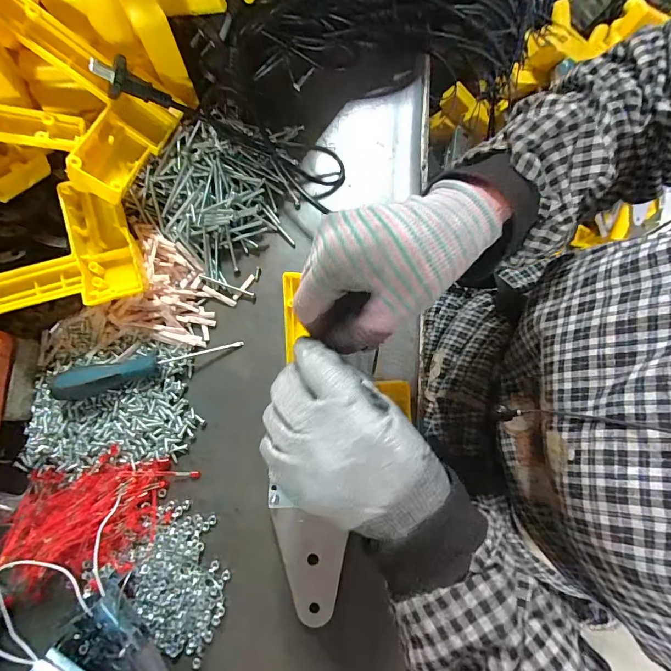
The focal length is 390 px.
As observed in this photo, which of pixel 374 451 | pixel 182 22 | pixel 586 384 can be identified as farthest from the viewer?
pixel 182 22

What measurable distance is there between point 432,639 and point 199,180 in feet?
1.30

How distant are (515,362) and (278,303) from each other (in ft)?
0.70

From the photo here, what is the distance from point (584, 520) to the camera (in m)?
0.20

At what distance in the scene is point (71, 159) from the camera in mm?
303

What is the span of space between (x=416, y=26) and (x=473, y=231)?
0.34 m

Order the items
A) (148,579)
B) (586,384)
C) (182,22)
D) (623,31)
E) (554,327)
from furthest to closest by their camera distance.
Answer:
1. (623,31)
2. (182,22)
3. (148,579)
4. (554,327)
5. (586,384)

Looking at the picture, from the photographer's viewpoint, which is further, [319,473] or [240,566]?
[240,566]

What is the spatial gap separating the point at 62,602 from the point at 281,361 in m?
0.26

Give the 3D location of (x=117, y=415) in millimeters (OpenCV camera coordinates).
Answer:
(-192, 71, 342)

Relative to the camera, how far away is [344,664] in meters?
0.30

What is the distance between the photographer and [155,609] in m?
0.31

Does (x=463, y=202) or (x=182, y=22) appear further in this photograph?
(x=182, y=22)

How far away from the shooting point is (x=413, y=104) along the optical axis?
1.399 ft

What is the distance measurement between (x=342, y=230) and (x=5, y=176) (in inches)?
13.02

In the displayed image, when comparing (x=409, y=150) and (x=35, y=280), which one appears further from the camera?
(x=409, y=150)

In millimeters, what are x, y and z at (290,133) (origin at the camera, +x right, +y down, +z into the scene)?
(-49, -220, 421)

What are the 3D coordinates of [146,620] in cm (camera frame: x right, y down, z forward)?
(-15.0, 22.5, 30.6)

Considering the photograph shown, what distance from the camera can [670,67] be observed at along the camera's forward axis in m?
0.25

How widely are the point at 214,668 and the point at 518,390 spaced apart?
13.13 inches

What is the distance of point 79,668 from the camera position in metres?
0.27

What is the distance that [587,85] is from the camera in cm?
27.0

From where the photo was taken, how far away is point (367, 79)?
1.478 feet
